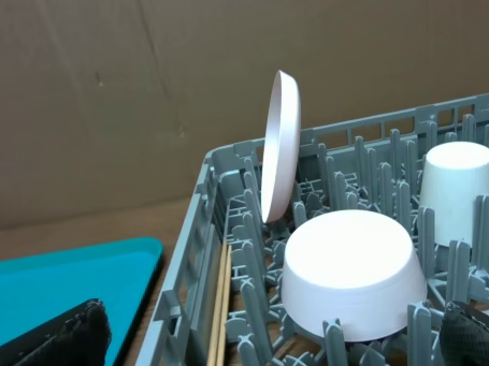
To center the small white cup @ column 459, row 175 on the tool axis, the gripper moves 16 cm to the right and 4 cm down.
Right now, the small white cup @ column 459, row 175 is 27 cm from the gripper tips.
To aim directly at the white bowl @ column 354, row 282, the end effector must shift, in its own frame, down.
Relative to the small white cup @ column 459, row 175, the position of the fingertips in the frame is lower.
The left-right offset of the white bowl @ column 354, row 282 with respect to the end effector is 5 cm to the right.
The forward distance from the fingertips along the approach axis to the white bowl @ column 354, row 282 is 12 cm.
